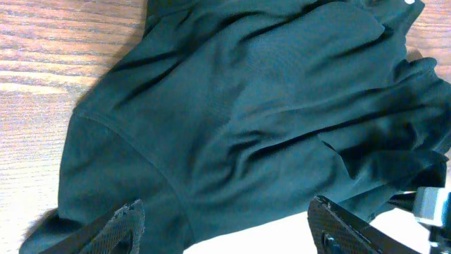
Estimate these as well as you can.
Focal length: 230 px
Prompt: how much further does the gripper need to advance to be level with the fabric at <266, 108>
Tell me briefly.
Response: Approx. 0.205 m.

Prompt: how much left or right till im lined up with the fabric at <266, 108>
Tell me briefly.
Response: From here, 0.051 m to the right.

